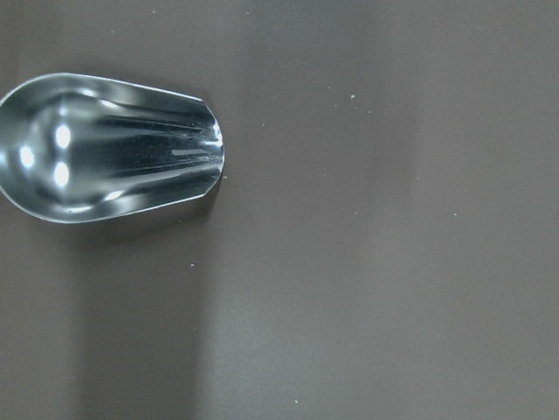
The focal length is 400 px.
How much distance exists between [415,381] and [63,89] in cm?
33.7

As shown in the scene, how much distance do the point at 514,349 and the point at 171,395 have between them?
0.275 m

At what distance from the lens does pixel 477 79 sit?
310 mm

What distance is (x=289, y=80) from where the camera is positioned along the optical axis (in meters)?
0.305

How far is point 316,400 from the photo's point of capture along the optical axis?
0.320m

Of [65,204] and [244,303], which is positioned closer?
[65,204]

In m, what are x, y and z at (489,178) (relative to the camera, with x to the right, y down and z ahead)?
(0.163, -0.024, 0.314)

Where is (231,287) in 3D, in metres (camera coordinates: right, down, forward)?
(-0.038, 0.061, 0.313)

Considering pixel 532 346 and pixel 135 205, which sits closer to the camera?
pixel 135 205

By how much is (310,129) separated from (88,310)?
22.0 cm

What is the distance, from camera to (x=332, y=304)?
316mm

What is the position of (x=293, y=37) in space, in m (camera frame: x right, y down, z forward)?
(0.009, -0.129, 0.303)

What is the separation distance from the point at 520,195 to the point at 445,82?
0.106m

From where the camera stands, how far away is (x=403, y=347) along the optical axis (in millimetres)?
320

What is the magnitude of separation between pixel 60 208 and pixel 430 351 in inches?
11.59

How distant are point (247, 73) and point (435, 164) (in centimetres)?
16.0

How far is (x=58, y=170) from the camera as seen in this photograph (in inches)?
10.97

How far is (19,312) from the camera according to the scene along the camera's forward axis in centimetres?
30.9

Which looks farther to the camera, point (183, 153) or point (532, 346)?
point (532, 346)

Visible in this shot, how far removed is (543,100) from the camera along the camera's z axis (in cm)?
31.2

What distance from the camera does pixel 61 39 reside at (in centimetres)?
29.8
